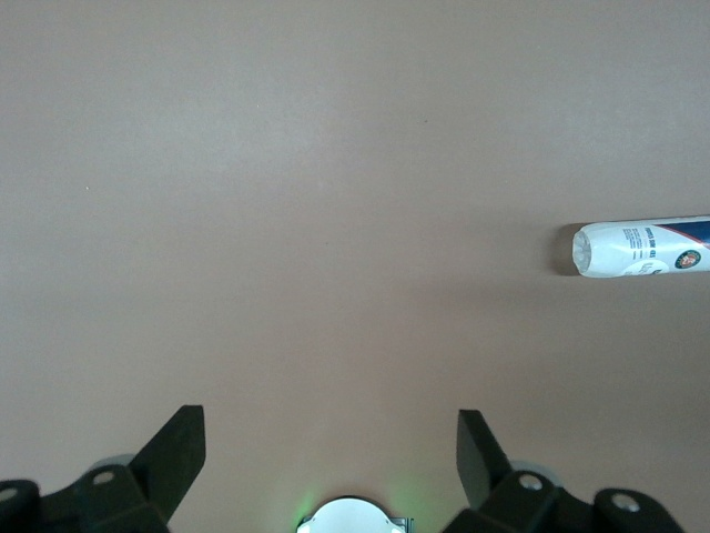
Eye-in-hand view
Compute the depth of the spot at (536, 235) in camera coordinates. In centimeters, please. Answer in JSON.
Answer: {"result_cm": 61.9}
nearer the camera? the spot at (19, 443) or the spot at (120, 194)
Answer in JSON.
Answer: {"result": "spot at (120, 194)"}
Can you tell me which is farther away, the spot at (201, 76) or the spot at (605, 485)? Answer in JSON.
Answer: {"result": "spot at (605, 485)"}
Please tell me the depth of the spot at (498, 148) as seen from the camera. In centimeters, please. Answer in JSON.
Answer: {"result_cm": 59.4}
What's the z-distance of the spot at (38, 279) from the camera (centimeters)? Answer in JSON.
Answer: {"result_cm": 67.6}
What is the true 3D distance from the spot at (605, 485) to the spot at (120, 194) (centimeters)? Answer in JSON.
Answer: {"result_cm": 89.8}
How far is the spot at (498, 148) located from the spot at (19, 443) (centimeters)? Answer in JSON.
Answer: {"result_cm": 93.2}
